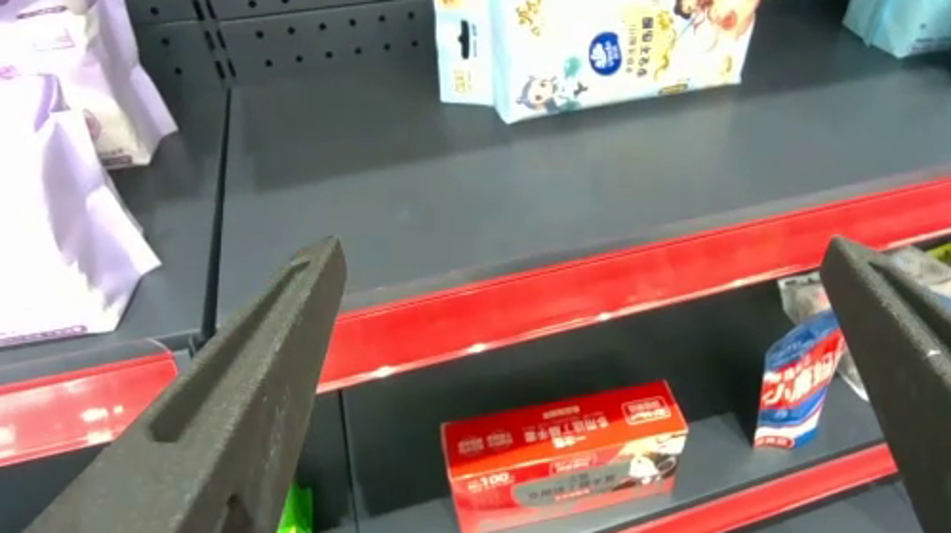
**Of the red box at column 568, row 455 and the glossy red shelf-edge strip at column 14, row 423, which lies nearer to the camera? Answer in a sentence.**
The glossy red shelf-edge strip is closest.

**Quick question, how long is the red box at column 568, row 455, in centimetres? Round it. Tell me briefly.**
Estimated 24 cm.

**dist the glossy red shelf-edge strip at column 14, row 423 to the red box at column 568, row 455, in centimetres? Round it. Answer in a sentence.**
They're about 43 cm apart.

